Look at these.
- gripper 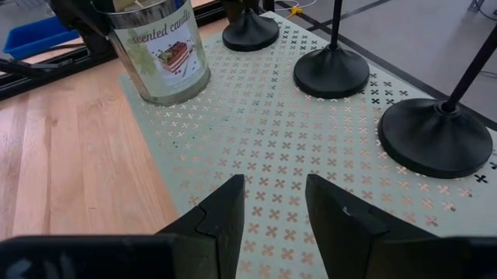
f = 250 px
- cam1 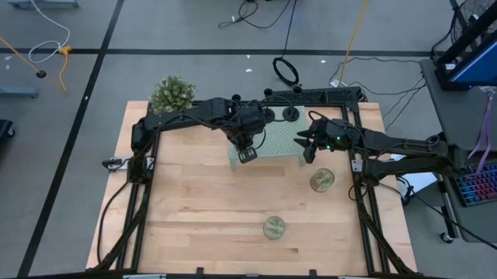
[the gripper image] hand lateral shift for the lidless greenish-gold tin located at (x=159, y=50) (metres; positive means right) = -0.08
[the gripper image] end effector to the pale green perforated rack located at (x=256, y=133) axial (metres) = 0.11
